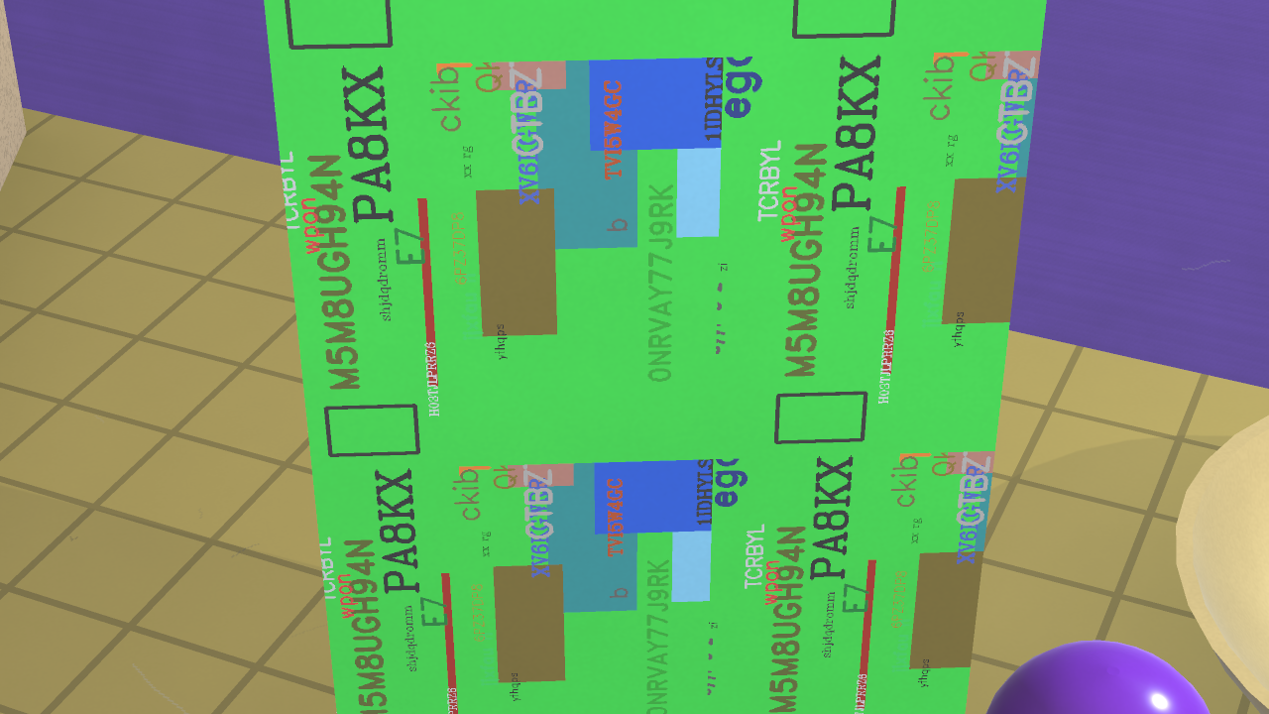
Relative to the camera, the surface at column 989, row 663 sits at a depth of 16 inches.
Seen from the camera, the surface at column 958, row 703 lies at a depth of 13 inches.
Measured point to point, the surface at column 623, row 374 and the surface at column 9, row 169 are 13 inches apart.
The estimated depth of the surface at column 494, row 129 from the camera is 10 inches.
